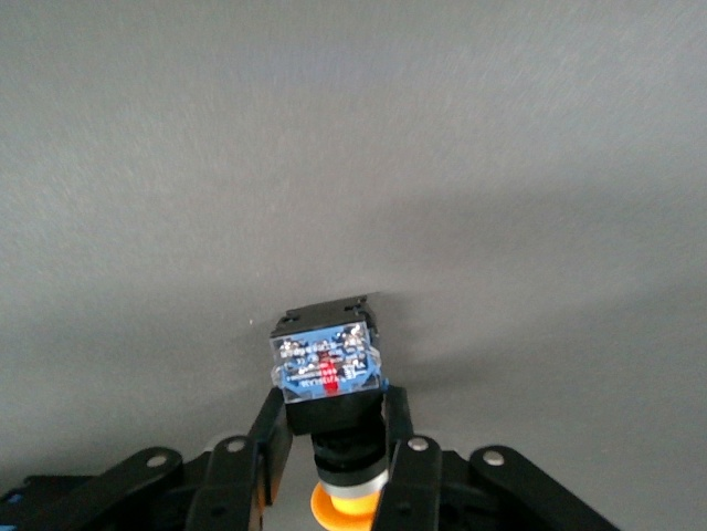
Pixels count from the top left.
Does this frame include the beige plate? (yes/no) no
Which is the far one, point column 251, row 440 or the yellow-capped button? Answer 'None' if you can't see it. the yellow-capped button
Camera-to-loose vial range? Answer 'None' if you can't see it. None
